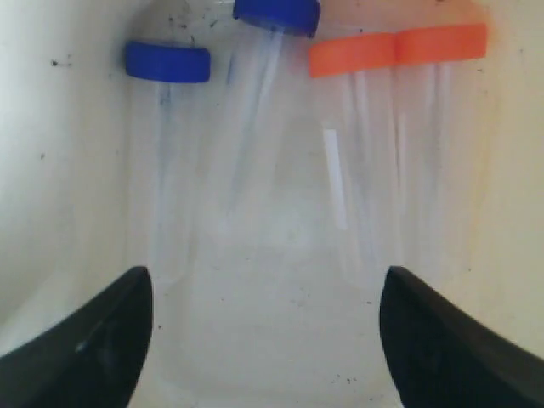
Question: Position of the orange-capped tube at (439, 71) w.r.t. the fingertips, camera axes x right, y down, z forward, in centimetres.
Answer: (7.6, -8.3, 6.9)

